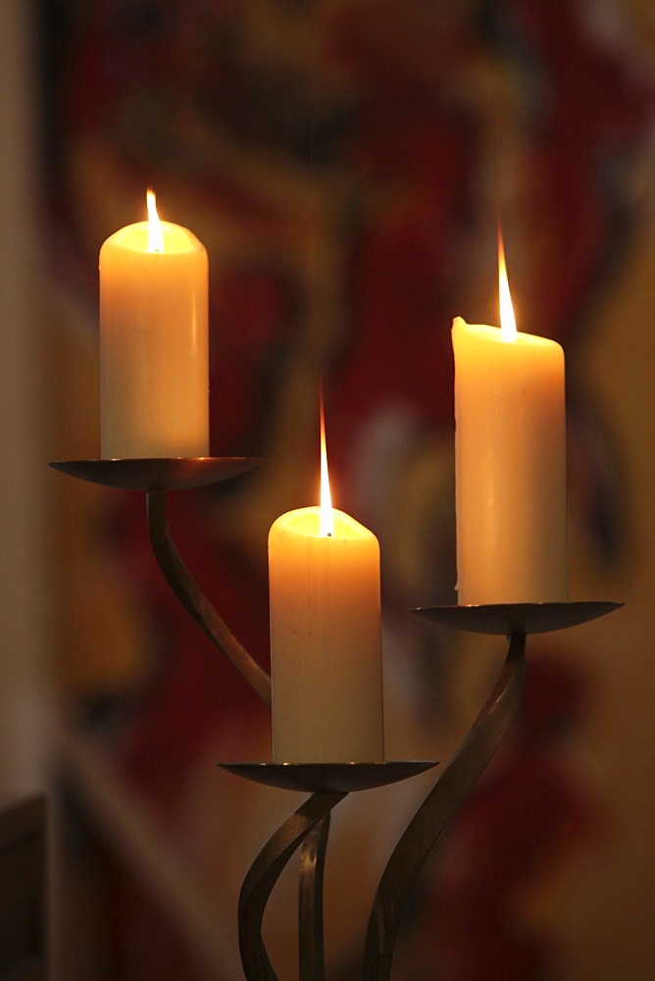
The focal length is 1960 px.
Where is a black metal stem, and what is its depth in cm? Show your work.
Location: (199, 598)
Edge pixels: (146, 494), (266, 704)
Size in the image = √((266 - 146)² + (704 - 494)²) = 242 px
Real size ≈ 14.1 cm
Distance = focal length × real size / size in the image = 1960 × 14.1 / 242 = 114.2 cm
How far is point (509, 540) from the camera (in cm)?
100.8
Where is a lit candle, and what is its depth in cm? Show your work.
Location: (508, 462)
Edge pixels: (499, 241), (514, 600)
Size in the image = √((514 - 499)² + (600 - 241)²) = 359 px
Real size ≈ 18.5 cm
Distance = focal length × real size / size in the image = 1960 × 18.5 / 359 = 101.0 cm
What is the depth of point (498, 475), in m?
1.010
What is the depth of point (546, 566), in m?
1.010
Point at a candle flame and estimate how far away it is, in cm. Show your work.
Location: (325, 481)
Edge pixels: (321, 387), (327, 536)
Size in the image = √((327 - 321)² + (536 - 387)²) = 149 px
Real size ≈ 7.8 cm
Distance = focal length × real size / size in the image = 1960 × 7.8 / 149 = 102.6 cm
